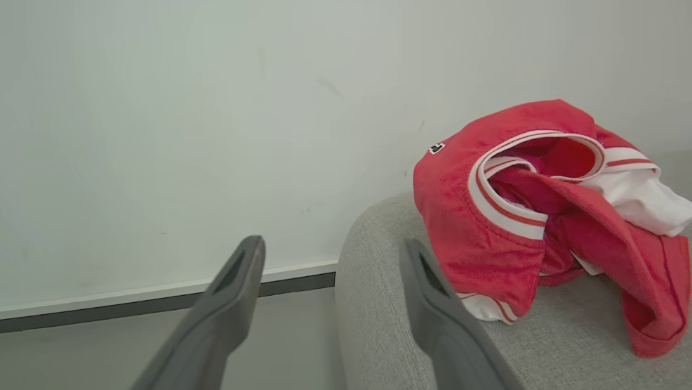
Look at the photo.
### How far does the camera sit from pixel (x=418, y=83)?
About 60.3 cm

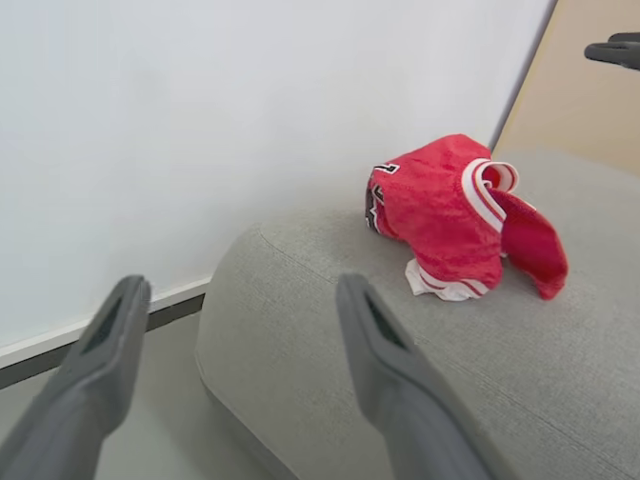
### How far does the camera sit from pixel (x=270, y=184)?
About 88.7 cm

